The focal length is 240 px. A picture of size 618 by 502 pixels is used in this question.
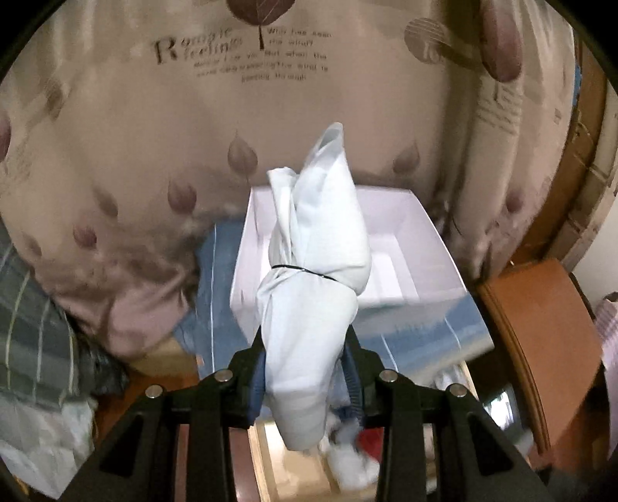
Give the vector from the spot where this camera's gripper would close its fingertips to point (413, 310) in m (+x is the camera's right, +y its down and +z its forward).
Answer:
(0.134, 0.020, 0.138)

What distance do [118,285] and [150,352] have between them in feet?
0.68

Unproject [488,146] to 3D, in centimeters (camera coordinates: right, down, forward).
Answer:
(30.4, -19.8, 26.7)

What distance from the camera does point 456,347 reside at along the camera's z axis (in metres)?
0.32

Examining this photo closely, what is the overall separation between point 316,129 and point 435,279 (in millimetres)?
299

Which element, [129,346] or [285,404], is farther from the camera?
[129,346]

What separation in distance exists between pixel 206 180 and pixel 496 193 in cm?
54.3

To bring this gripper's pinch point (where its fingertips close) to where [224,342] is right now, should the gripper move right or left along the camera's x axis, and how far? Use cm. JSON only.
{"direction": "left", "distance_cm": 11.9}

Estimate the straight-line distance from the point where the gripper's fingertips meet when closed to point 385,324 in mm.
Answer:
202

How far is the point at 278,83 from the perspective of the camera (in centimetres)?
25.6

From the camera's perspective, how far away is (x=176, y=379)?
0.68m

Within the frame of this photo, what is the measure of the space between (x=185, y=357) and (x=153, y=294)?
19.2 cm

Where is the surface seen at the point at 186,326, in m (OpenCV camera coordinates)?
(-0.306, 0.155, 0.545)

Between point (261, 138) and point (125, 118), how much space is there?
0.23 m

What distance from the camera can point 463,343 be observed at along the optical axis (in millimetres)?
320

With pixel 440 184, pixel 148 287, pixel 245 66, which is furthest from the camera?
pixel 148 287

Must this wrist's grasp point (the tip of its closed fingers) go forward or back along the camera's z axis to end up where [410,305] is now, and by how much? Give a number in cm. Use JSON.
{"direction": "forward", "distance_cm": 12.7}

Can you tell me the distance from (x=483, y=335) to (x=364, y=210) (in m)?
0.33

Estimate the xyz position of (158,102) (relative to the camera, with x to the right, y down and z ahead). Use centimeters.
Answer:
(-21.2, -23.6, 23.4)

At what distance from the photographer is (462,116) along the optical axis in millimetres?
281

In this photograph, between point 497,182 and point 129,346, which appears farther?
point 129,346

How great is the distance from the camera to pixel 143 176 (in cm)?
32.2

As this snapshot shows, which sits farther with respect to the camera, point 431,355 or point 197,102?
point 431,355

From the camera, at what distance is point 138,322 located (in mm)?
522

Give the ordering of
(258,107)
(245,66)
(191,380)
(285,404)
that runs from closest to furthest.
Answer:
(285,404)
(245,66)
(258,107)
(191,380)

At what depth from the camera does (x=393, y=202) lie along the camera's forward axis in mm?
416

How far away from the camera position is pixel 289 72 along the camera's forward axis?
0.24 m
